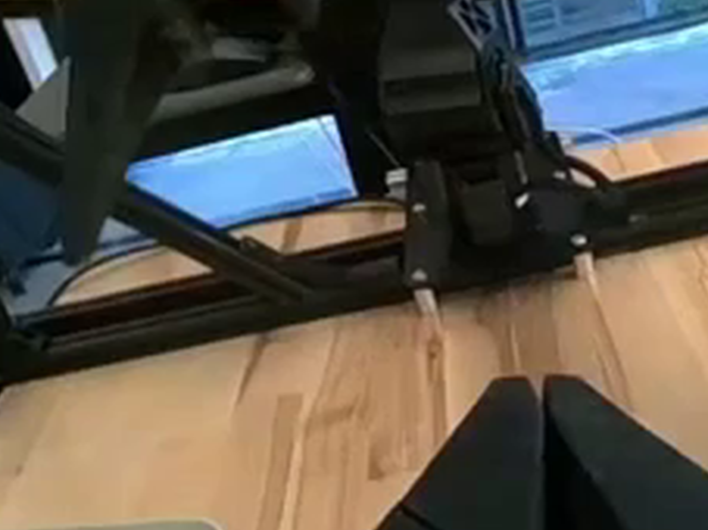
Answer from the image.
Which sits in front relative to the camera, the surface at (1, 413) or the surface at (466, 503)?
the surface at (466, 503)
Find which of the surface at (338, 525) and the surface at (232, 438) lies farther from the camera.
the surface at (232, 438)
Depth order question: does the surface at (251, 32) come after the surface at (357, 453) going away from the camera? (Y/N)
N
